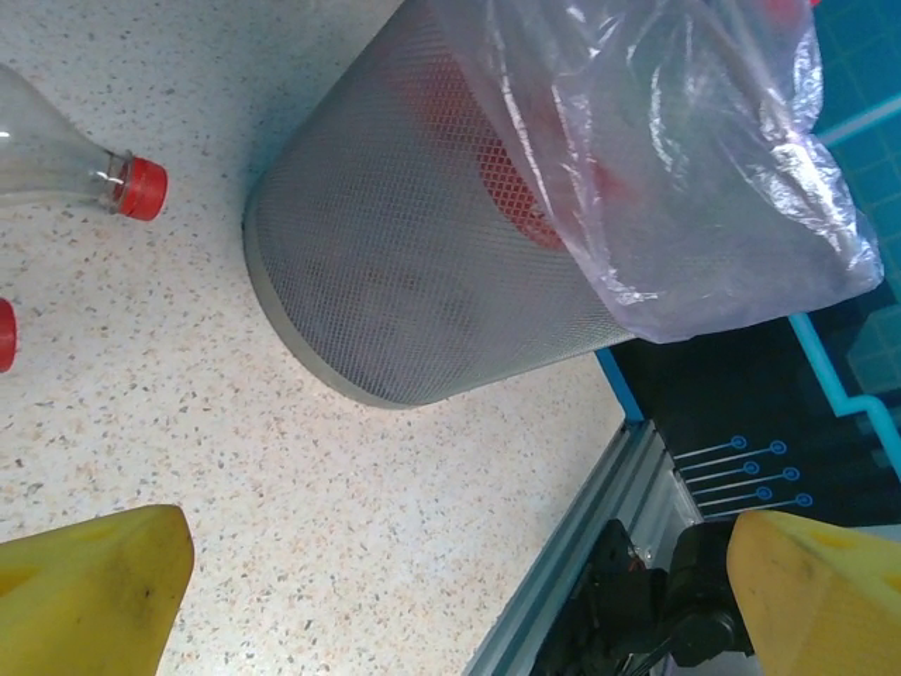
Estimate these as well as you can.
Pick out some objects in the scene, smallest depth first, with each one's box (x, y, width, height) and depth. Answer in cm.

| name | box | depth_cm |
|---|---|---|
| clear plastic bag | [431, 0, 452, 342] | 18.2 |
| clear plastic bottle | [0, 65, 168, 156] | 23.1 |
| gray mesh trash can | [245, 0, 384, 407] | 28.0 |

